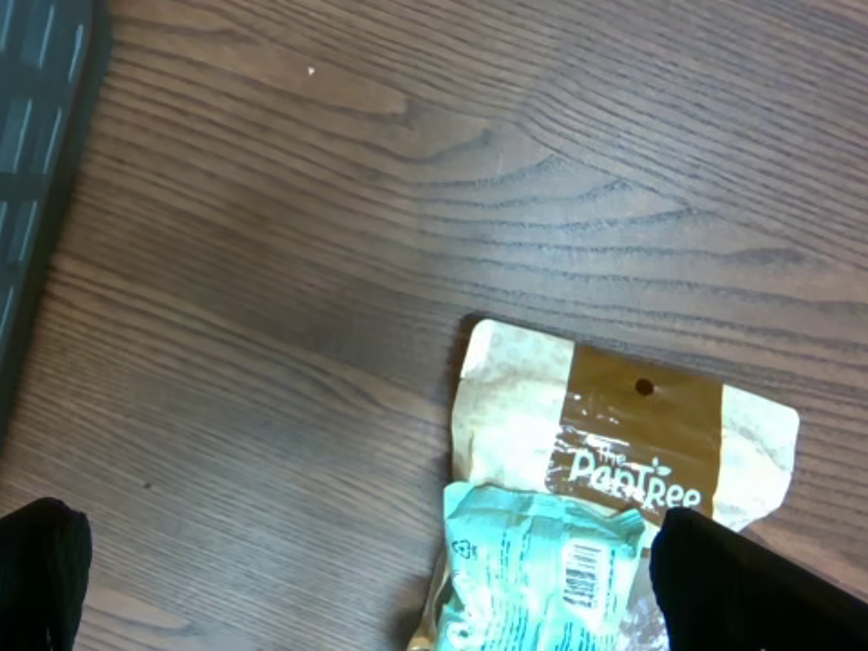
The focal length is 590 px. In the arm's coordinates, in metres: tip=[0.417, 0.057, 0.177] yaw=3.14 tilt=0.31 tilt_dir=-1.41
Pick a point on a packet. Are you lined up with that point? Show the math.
Packet: pixel (543, 554)
Going straight down, the gripper lands at: (381, 340)
Offset right in the picture ≈ 0.068 m
Offset up in the picture ≈ -0.078 m
Picture right, in the arm's axes = (cos(yaw), sin(yaw)) = (cos(3.14), sin(3.14)) = (-1.000, 0.002)
Picture up, in the arm's axes = (-sin(yaw), cos(yaw)) = (-0.002, -1.000)
Move = offset right × picture right + offset up × picture up = 0.068 × (-1.000, 0.002) + (-0.078) × (-0.002, -1.000) = (-0.068, 0.078) m
Goal = tip + move = (0.417, 0.057) + (-0.068, 0.078) = (0.349, 0.135) m
Length of the move = √((-0.068)² + 0.078²) = 0.103 m
Lined up (within 0.02 m)? 0.103 ≥ 0.02, so no
